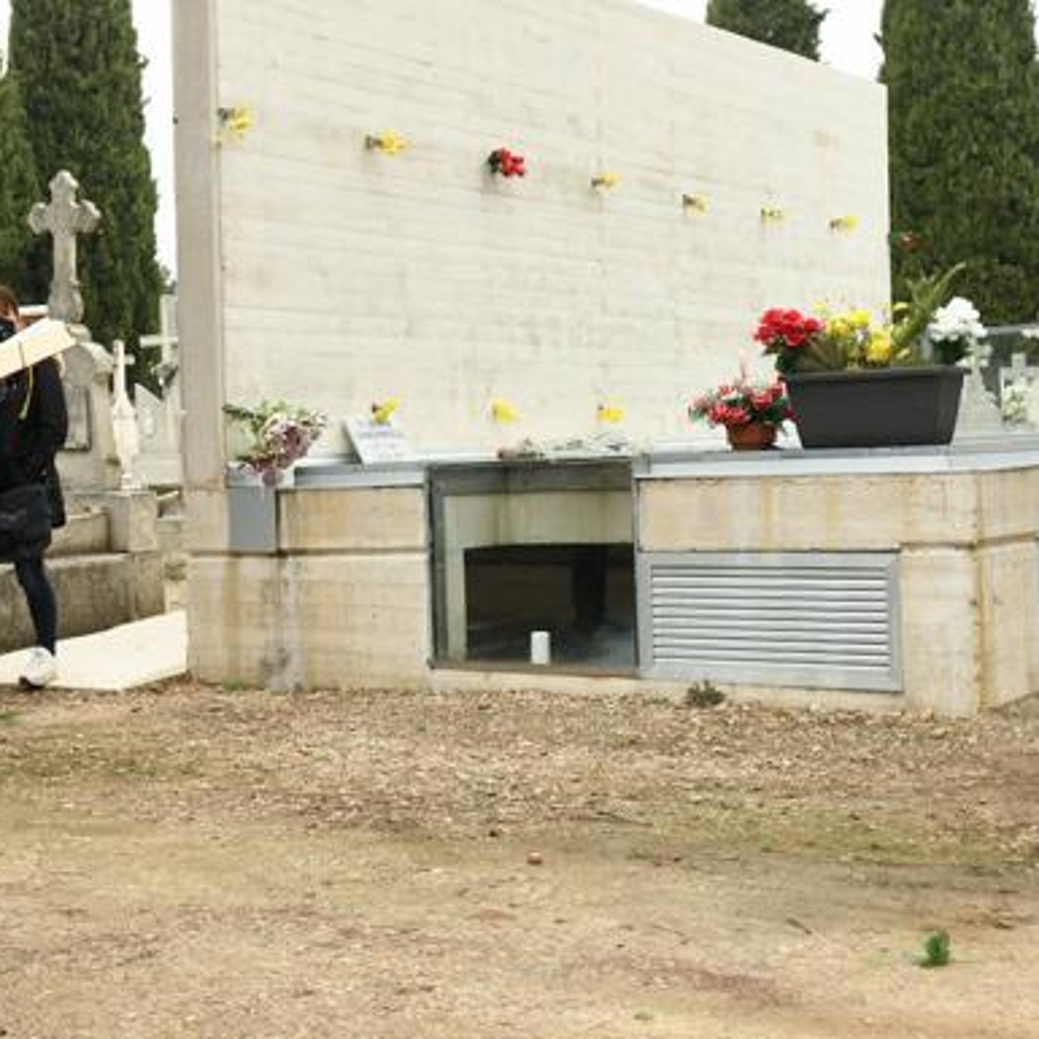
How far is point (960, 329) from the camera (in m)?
8.852
